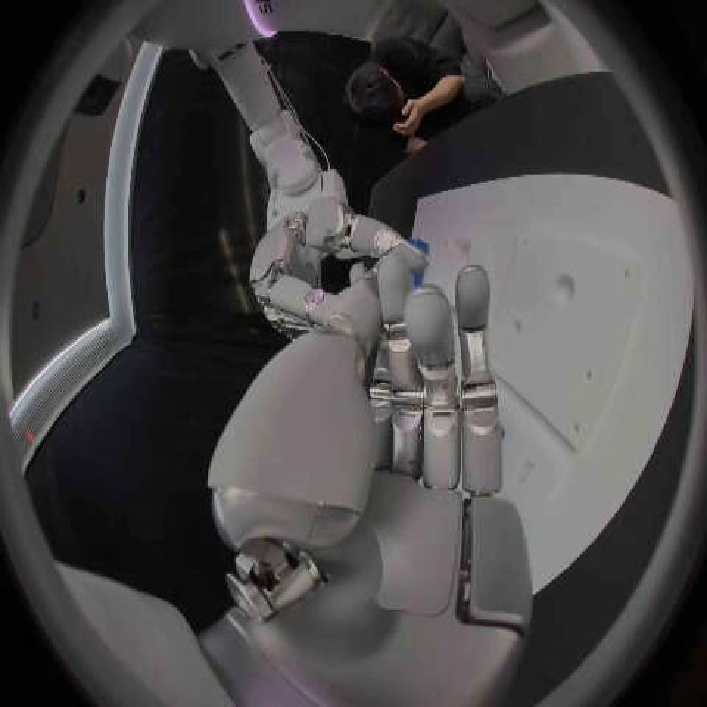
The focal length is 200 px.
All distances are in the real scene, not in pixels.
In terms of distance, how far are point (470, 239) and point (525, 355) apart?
0.127m

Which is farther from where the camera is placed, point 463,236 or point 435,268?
point 435,268

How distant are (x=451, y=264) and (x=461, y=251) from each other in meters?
0.021

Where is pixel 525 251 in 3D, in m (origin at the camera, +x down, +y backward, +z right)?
(-0.073, -0.129, 0.149)

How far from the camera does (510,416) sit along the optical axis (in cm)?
14.1

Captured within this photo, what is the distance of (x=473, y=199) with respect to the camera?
0.188 m

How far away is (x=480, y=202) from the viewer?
178mm

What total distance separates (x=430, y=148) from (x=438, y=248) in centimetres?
18.4

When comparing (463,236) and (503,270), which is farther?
(463,236)

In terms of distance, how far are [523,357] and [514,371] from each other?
1.3cm

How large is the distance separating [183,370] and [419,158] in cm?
150.0

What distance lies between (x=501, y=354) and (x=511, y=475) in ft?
0.287

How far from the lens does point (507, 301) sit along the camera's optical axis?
0.150 meters

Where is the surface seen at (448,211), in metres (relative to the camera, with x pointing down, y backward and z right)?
(-0.159, -0.233, 0.128)

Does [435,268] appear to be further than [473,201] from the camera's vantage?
Yes

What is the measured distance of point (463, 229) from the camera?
20.7 centimetres

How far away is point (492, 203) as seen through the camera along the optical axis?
16.1 cm

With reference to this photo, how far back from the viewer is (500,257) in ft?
0.515

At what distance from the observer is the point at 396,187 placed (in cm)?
41.3

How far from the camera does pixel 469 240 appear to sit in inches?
7.79

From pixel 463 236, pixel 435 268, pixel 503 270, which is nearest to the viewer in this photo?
pixel 503 270

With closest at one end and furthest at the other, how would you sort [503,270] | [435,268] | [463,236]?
[503,270], [463,236], [435,268]

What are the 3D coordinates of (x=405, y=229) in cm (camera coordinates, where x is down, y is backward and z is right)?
(-20.3, -36.6, 10.0)
